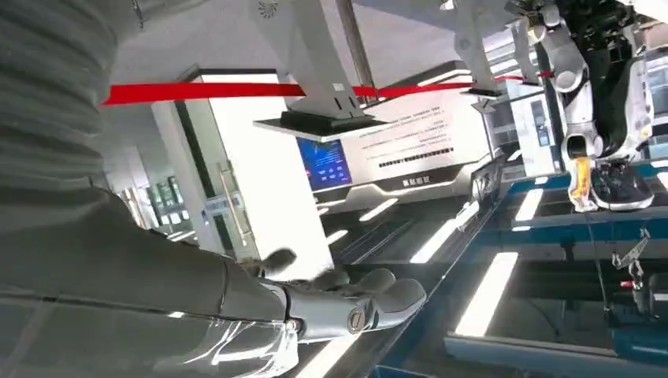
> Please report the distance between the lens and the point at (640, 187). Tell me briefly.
About 1.50 m from the camera.
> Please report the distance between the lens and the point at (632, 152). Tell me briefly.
About 1.41 m from the camera.
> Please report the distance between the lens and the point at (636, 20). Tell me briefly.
About 1.36 m from the camera.
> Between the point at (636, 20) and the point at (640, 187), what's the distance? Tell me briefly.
I'd say 0.70 m.
